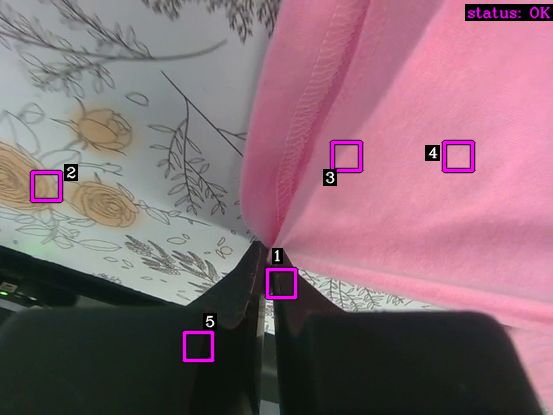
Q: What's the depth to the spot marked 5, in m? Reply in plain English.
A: In this image, the depth of the spot marked 5 is roughly 0.03m.
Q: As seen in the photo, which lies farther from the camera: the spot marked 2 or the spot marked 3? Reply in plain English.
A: In this photo, of the spot marked 2 and the spot marked 3, the more distant one is the spot marked 2.
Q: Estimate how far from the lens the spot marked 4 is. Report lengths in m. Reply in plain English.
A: Along the camera's viewing axis, the spot marked 4 is 0.11m out.
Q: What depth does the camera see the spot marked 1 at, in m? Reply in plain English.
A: In camera coordinates, the spot marked 1 has a depth of 0.10m.
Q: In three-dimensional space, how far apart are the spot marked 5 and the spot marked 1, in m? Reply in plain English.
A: Taking depth into account, the spot marked 5 and the spot marked 1 are 0.07m apart.
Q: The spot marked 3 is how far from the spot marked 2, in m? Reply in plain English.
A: The vector from the spot marked 2 to the spot marked 3 has a length of 0.12m.
